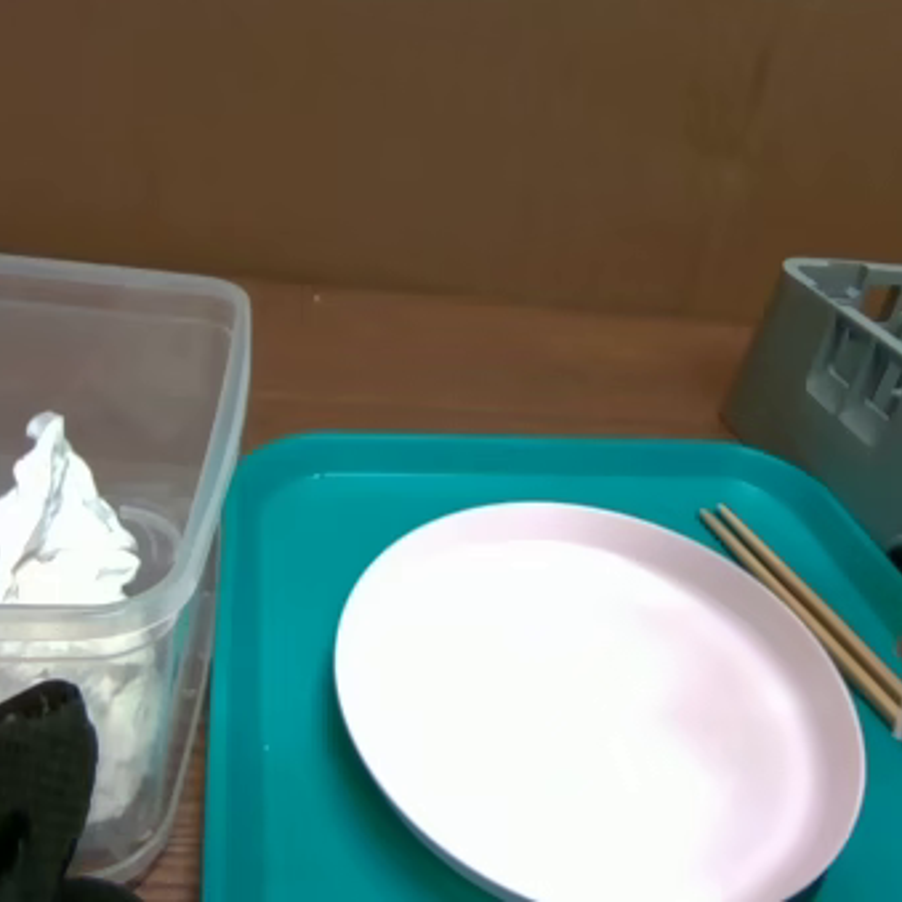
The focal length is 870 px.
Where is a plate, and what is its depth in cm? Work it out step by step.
Location: (600, 714)
Edge pixels: (342, 704), (850, 698)
Span in pixels = √((850 − 342)² + (704 − 698)²) = 508 px
Physical span ≈ 18.0 cm
Distance from the camera = focal length × physical span / span in pixels = 870 × 18.0 / 508 = 30.8 cm
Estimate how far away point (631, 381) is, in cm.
56.2
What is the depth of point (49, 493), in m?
0.277
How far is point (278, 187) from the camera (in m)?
0.564
